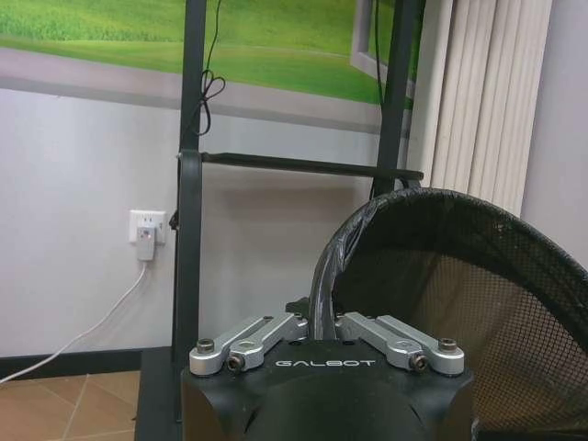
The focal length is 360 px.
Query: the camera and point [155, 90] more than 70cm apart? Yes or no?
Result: yes
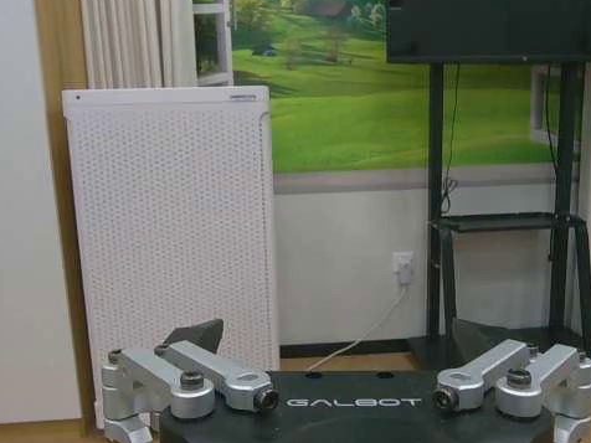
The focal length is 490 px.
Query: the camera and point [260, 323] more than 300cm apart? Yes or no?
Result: no
